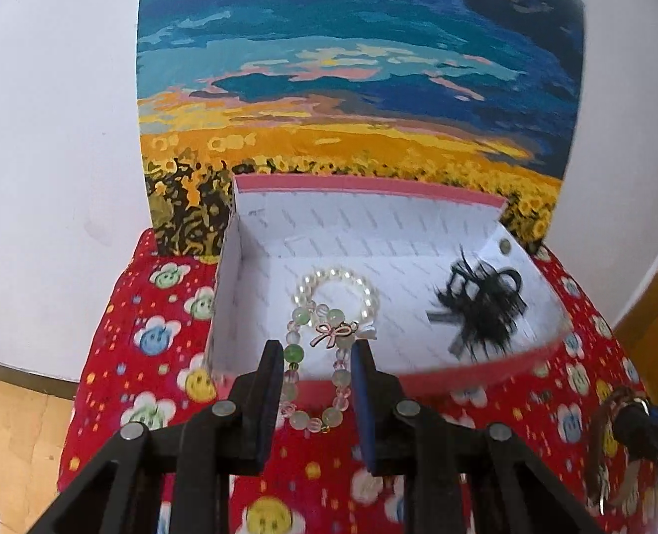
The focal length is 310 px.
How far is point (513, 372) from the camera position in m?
0.195

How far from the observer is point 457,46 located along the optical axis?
0.697ft

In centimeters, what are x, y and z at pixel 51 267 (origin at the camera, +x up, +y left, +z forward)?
(0.4, 42.1, 32.2)

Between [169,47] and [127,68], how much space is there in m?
0.076

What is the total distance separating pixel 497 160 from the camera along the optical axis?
283 mm

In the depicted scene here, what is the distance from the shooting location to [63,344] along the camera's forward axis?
16.70 inches

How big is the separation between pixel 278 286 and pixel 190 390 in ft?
0.393

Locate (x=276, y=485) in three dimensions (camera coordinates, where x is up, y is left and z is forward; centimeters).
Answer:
(-12.6, 2.9, 14.2)

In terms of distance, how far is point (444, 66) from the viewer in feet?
0.733

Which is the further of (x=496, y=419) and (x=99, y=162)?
(x=99, y=162)

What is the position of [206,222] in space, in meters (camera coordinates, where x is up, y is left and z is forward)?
(0.044, 0.117, 0.276)

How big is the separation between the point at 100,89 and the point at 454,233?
0.415 meters

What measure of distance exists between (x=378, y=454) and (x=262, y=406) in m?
0.036

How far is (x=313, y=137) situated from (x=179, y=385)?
22.5cm

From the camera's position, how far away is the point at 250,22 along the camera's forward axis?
18.3 cm

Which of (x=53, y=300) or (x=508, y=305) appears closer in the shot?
(x=508, y=305)

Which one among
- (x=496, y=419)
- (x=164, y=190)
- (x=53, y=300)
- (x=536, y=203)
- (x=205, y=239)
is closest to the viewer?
(x=496, y=419)

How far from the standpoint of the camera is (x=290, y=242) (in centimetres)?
29.4

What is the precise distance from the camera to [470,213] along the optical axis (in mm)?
288

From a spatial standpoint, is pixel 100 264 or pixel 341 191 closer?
pixel 341 191

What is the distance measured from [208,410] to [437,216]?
0.903ft

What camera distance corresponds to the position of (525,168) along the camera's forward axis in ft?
0.956

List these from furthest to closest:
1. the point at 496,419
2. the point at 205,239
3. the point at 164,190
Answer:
the point at 205,239, the point at 164,190, the point at 496,419
